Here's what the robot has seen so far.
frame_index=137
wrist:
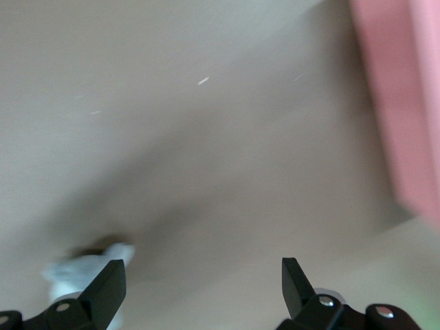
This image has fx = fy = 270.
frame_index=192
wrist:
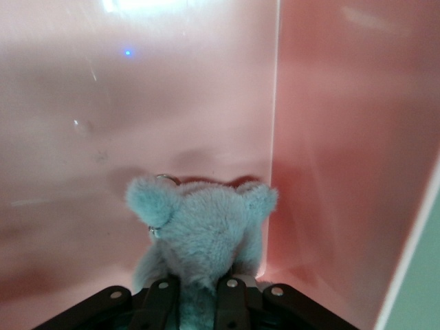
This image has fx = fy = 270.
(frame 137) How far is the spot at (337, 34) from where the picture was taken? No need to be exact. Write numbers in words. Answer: thirty centimetres
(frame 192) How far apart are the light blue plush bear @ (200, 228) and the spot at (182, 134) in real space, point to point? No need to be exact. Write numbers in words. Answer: five centimetres
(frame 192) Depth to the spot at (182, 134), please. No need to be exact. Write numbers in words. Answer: fifteen centimetres
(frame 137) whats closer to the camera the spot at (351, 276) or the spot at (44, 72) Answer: the spot at (44, 72)
